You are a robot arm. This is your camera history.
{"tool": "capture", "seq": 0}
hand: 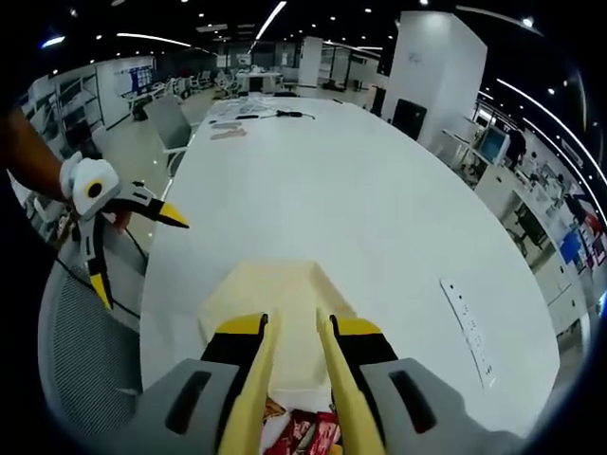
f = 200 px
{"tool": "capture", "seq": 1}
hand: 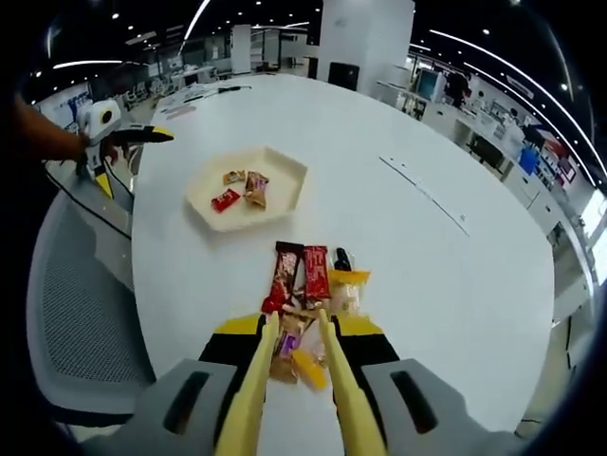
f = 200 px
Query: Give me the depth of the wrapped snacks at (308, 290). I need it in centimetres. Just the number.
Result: 21.7
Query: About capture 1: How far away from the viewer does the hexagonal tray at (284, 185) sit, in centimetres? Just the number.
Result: 35.6
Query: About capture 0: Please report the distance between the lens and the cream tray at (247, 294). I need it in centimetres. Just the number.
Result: 29.7
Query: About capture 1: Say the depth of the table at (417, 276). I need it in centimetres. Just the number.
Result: 25.6
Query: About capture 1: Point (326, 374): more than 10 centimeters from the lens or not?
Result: yes
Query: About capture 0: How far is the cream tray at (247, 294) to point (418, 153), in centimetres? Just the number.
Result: 100.9
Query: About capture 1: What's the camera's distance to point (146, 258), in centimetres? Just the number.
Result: 24.6
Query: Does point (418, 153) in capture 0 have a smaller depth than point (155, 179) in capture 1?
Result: no
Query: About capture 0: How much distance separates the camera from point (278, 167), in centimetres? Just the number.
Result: 57.2
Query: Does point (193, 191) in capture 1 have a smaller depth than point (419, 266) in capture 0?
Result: yes
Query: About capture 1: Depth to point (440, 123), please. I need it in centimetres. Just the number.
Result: 158.7
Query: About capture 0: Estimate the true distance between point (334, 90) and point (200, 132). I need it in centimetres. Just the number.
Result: 606.1
